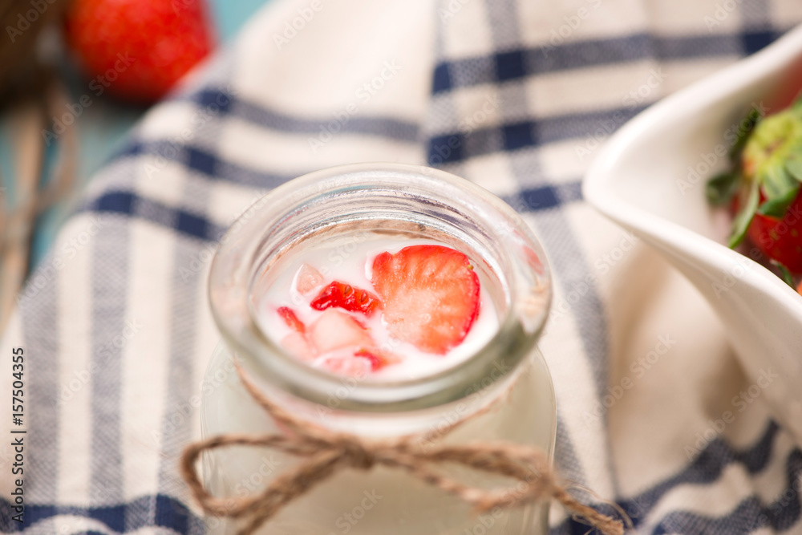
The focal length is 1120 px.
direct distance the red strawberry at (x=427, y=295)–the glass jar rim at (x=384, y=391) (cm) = 3
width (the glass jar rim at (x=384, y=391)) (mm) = 59
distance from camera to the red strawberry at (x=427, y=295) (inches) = 8
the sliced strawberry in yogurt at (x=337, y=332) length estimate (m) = 0.01
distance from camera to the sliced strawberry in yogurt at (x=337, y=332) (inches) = 8
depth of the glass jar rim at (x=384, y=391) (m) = 0.18
